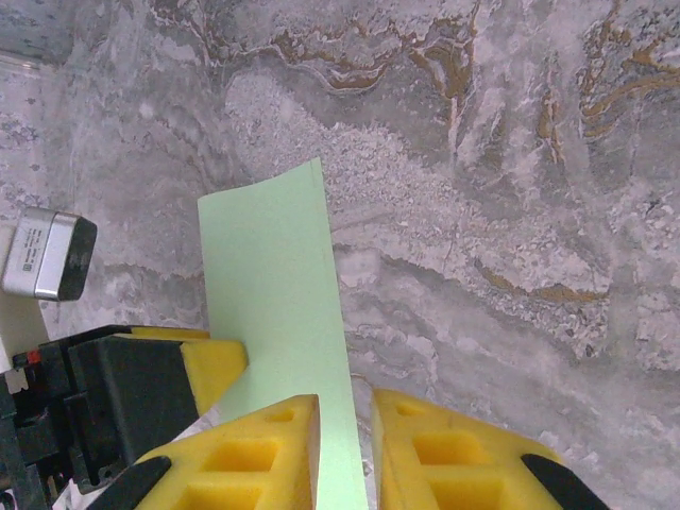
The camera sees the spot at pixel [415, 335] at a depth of 6.3 inches.
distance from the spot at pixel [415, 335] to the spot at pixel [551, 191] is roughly 2.8 inches
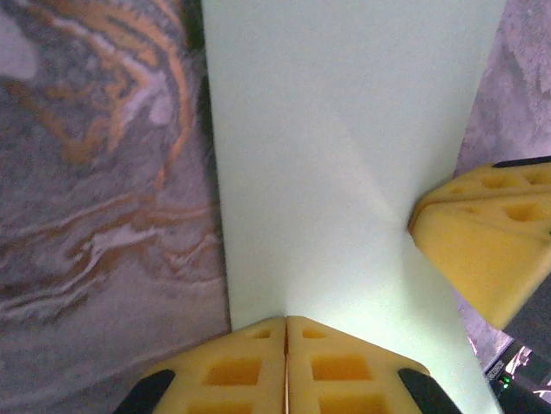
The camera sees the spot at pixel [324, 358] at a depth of 2.7 inches.
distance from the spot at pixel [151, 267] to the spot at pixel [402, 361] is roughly 2.0 inches
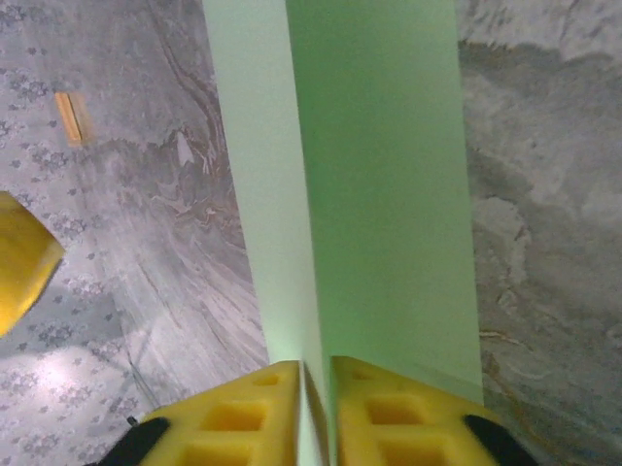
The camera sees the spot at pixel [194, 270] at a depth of 9.2 inches.
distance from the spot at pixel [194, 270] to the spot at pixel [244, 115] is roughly 5.0 inches
